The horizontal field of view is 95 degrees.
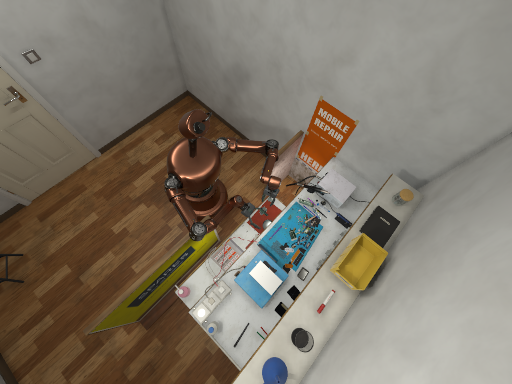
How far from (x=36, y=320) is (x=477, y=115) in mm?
3543

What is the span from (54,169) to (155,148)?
3.398 feet

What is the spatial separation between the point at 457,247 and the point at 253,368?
953mm

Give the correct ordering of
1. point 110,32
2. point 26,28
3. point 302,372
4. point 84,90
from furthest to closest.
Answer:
point 84,90
point 110,32
point 26,28
point 302,372

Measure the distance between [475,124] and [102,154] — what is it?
337.6 centimetres

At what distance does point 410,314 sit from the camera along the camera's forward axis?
750 mm

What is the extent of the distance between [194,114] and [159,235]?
170.1 cm

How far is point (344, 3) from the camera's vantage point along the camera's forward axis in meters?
1.20

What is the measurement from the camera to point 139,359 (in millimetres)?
2035

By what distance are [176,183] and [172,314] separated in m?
1.36

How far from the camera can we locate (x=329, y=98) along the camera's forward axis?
166.2 cm

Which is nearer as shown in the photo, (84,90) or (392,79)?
(392,79)

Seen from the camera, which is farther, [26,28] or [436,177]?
[26,28]

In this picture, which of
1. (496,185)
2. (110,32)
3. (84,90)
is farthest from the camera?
(84,90)

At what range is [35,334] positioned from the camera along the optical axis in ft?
6.79

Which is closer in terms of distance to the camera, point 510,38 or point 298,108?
point 510,38

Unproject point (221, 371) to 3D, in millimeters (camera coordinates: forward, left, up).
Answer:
(2030, 299, -1554)

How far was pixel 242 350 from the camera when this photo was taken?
56.83 inches

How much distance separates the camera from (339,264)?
3.713 feet

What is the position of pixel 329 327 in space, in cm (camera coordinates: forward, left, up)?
(112.8, -35.4, -65.2)

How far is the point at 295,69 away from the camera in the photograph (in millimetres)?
1697

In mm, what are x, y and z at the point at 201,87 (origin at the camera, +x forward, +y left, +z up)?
(2875, 668, 1281)

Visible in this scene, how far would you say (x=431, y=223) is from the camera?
1.09 meters
